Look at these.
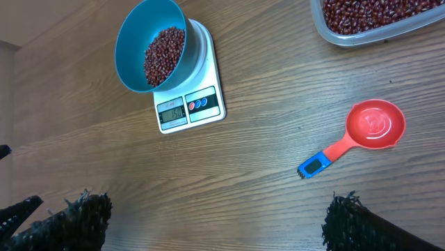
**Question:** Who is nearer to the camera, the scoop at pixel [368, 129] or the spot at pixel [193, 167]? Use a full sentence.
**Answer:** Of the scoop at pixel [368, 129] and the spot at pixel [193, 167], the shallower in depth is the scoop at pixel [368, 129].

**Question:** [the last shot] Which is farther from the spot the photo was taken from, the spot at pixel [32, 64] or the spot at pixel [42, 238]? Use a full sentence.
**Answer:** Looking at the spot at pixel [32, 64] and the spot at pixel [42, 238], the one further back is the spot at pixel [32, 64].

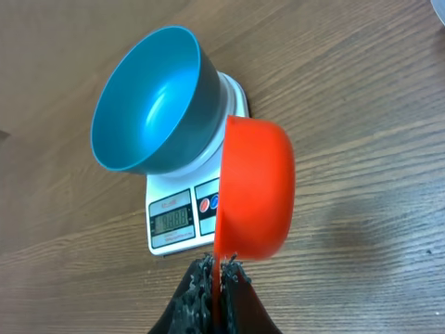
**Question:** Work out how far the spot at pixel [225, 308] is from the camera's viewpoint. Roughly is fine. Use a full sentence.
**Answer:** The camera sees the spot at pixel [225, 308] at a depth of 7 cm.

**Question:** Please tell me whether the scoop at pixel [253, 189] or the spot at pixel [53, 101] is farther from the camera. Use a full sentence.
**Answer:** Of the two, the scoop at pixel [253, 189] and the spot at pixel [53, 101], the farther is the spot at pixel [53, 101].

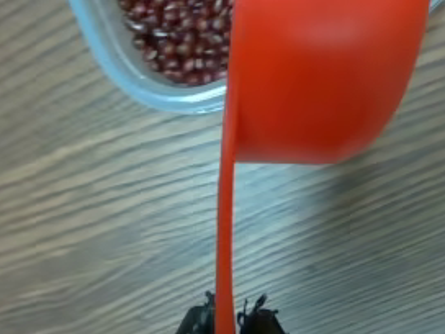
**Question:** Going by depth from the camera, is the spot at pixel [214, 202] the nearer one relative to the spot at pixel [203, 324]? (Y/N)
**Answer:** N

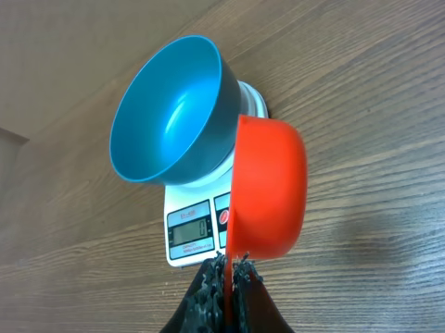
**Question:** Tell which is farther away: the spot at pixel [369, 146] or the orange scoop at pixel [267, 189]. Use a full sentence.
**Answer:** Given the spot at pixel [369, 146] and the orange scoop at pixel [267, 189], the farther one from the lens is the spot at pixel [369, 146].

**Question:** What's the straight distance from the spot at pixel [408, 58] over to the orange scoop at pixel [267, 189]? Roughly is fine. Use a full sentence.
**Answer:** The straight-line distance between the spot at pixel [408, 58] and the orange scoop at pixel [267, 189] is 25 cm.

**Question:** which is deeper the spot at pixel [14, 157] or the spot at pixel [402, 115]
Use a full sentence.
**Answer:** Out of the spot at pixel [14, 157] and the spot at pixel [402, 115], the one further from the camera is the spot at pixel [14, 157].

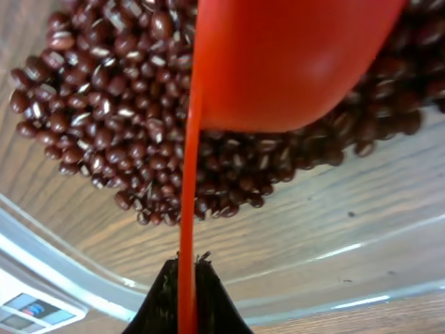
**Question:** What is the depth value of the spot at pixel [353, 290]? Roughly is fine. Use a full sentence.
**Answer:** The distance between the lens and the spot at pixel [353, 290] is 19 cm.

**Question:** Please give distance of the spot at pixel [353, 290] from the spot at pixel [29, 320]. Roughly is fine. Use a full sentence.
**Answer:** From the spot at pixel [353, 290] to the spot at pixel [29, 320] it is 32 cm.

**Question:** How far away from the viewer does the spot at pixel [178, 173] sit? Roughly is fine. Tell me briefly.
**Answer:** The depth of the spot at pixel [178, 173] is 12 cm.

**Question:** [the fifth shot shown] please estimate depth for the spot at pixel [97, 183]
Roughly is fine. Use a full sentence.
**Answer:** From the lens, the spot at pixel [97, 183] is about 12 cm away.

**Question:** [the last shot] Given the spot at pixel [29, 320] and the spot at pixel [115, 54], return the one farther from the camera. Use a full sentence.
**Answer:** Between the spot at pixel [29, 320] and the spot at pixel [115, 54], the greater distance from the camera belongs to the spot at pixel [29, 320].

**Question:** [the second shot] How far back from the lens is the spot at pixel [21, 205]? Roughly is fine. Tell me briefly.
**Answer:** The spot at pixel [21, 205] sits 66 cm from the camera.

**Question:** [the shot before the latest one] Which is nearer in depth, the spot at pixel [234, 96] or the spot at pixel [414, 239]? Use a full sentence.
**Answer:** Weighing the spot at pixel [234, 96] against the spot at pixel [414, 239] for camera distance, the nearer is the spot at pixel [414, 239].

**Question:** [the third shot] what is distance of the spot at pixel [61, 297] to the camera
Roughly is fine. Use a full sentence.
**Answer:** The spot at pixel [61, 297] appears at a camera distance of 30 cm.

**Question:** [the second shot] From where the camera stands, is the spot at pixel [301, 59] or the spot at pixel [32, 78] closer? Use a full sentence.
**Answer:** Of the spot at pixel [301, 59] and the spot at pixel [32, 78], the lower depth value goes to the spot at pixel [301, 59].

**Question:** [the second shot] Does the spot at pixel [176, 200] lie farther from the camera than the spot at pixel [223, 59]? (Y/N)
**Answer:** N

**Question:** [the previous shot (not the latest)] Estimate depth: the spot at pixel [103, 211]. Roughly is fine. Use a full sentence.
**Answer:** The spot at pixel [103, 211] lies at roughly 51 cm from the camera.

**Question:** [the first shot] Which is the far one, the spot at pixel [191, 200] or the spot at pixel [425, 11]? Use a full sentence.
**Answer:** Looking at the spot at pixel [191, 200] and the spot at pixel [425, 11], the one further back is the spot at pixel [191, 200].

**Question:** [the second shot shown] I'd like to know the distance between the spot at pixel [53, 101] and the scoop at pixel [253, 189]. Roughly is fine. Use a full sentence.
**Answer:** Going straight from the spot at pixel [53, 101] to the scoop at pixel [253, 189] covers 80 cm.

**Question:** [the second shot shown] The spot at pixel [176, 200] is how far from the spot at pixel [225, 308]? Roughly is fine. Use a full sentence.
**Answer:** As the crow flies, the spot at pixel [225, 308] to the spot at pixel [176, 200] is 28 cm.

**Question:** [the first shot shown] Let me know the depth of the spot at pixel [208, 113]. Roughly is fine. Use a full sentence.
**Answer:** The camera sees the spot at pixel [208, 113] at a depth of 42 cm.

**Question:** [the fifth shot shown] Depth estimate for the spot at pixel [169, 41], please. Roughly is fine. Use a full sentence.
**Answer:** Measured from the camera, the spot at pixel [169, 41] is 9 cm away.

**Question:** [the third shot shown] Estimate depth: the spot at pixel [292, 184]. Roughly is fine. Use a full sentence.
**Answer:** Measured from the camera, the spot at pixel [292, 184] is 28 cm away.

